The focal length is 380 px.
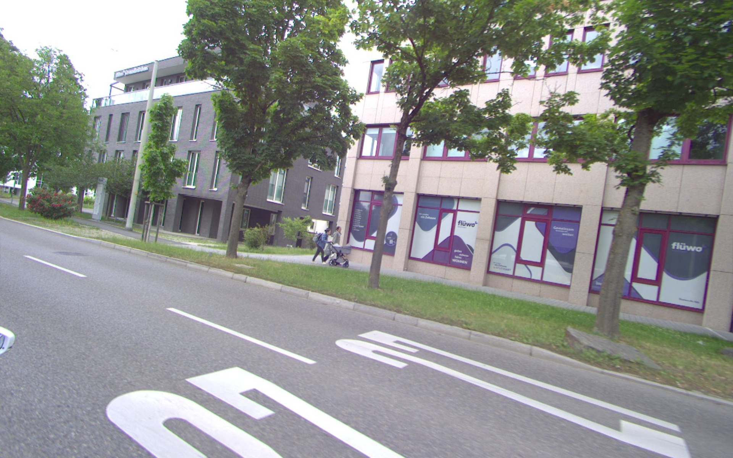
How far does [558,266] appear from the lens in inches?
567

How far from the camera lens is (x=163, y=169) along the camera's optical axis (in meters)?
14.7

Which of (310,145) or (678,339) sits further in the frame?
(310,145)

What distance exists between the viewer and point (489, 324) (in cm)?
734

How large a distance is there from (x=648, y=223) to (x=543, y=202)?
11.1 feet

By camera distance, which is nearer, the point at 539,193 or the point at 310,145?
the point at 310,145

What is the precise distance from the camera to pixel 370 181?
19270 millimetres

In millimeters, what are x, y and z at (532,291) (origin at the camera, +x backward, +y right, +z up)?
(-14836, 6481, -1973)

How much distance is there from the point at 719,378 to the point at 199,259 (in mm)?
12233

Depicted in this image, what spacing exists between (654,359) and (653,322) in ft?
18.4

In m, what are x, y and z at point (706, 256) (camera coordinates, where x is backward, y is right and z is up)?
(-12.09, 10.85, -0.54)

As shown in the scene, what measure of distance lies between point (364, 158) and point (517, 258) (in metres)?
8.98

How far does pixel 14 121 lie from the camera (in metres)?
20.8

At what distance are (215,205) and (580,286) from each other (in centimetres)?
2496

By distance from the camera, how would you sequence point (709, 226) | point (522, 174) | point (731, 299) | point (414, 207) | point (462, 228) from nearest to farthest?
point (731, 299) → point (709, 226) → point (522, 174) → point (462, 228) → point (414, 207)

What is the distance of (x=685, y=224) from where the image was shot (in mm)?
12452

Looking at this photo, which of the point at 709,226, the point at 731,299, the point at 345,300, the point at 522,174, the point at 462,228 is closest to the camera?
the point at 345,300

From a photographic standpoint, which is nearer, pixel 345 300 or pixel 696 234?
pixel 345 300

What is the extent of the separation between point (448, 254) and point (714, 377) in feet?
37.1

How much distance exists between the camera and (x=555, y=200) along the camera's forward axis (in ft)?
47.3

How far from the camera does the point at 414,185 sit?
1766 centimetres

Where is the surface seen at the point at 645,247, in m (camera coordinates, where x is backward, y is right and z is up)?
(-12.98, 9.53, -0.27)

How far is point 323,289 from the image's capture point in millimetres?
8956
